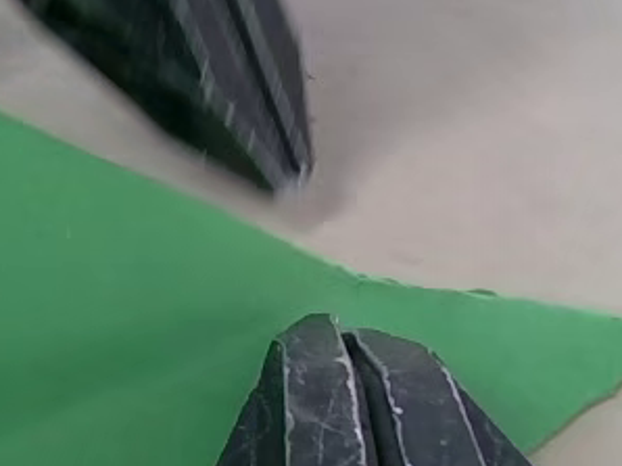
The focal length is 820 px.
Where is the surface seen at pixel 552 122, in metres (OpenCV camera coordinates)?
(0.038, -0.017, 0.129)

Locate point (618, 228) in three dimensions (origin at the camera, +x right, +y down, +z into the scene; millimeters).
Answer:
(44, -1, 116)

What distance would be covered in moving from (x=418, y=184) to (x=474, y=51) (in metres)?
0.030

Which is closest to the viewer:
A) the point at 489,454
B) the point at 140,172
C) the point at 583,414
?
the point at 489,454

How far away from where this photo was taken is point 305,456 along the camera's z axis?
0.217ft

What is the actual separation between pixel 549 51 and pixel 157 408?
0.287 ft

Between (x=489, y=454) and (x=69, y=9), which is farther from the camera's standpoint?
(x=69, y=9)

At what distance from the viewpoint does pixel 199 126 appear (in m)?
0.106

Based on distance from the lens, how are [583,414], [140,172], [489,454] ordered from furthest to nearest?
1. [140,172]
2. [583,414]
3. [489,454]

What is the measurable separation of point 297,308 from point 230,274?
1.1cm

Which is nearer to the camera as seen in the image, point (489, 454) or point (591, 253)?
point (489, 454)

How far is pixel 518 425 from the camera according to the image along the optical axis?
0.098 meters

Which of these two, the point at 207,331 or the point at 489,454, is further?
the point at 207,331

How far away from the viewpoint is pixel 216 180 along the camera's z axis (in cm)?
12.2

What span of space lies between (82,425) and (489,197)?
0.214 ft

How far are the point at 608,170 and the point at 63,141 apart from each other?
83 millimetres

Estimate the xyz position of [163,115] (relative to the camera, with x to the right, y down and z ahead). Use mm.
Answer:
(-19, -15, 107)

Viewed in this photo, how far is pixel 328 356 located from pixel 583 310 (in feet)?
0.142

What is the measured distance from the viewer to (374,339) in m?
0.088

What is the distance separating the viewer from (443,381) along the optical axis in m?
0.079

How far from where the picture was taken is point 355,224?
0.388 feet

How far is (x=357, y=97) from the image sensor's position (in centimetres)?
13.1

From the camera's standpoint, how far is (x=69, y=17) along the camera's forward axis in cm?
10.5
